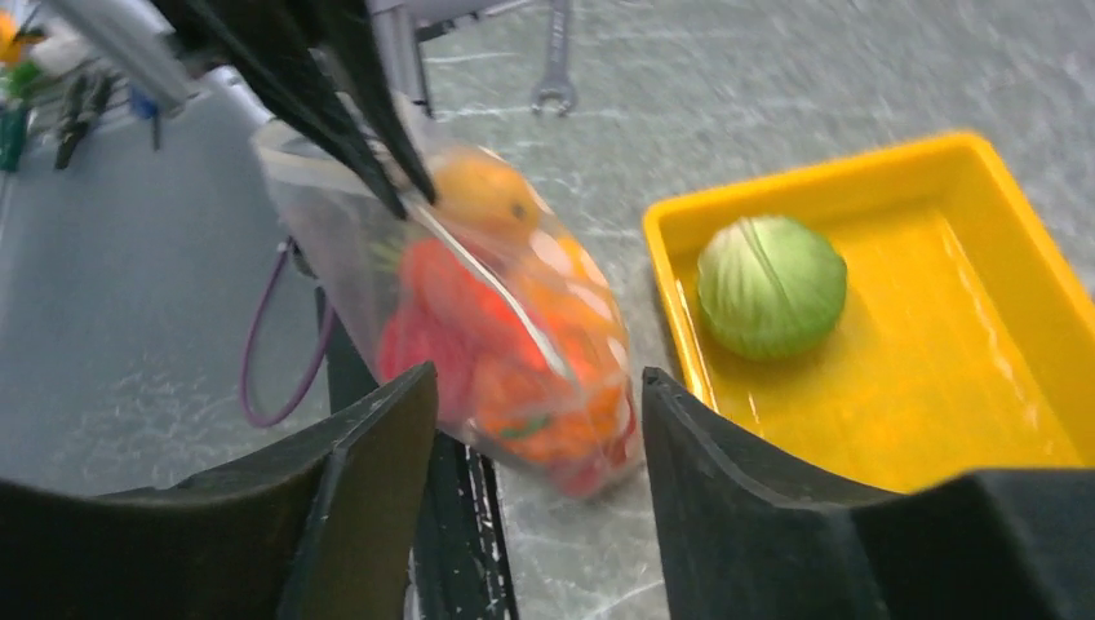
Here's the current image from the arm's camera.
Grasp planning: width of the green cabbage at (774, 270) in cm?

9.3cm

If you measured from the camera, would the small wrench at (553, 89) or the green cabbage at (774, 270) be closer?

The green cabbage

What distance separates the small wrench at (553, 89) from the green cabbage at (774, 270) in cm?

31.9cm

